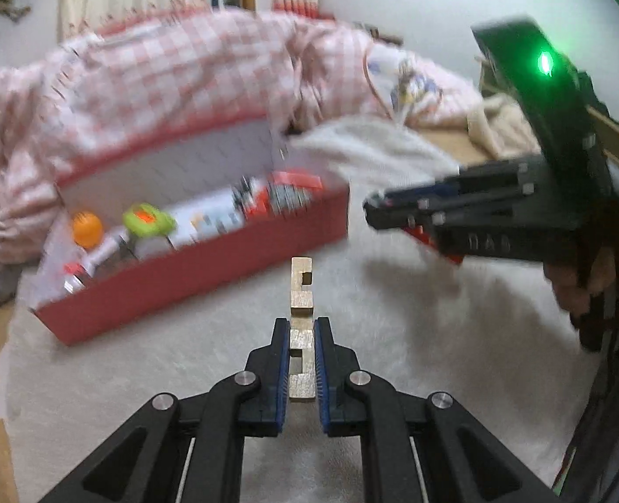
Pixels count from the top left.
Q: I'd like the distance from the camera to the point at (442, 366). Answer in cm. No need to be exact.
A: 14 cm
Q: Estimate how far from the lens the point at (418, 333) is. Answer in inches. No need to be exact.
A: 7 in
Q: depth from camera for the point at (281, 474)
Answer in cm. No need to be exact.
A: 10 cm
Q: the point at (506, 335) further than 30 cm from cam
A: No
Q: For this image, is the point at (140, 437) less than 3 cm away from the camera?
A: No
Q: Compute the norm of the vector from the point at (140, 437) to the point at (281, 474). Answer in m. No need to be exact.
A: 0.09 m
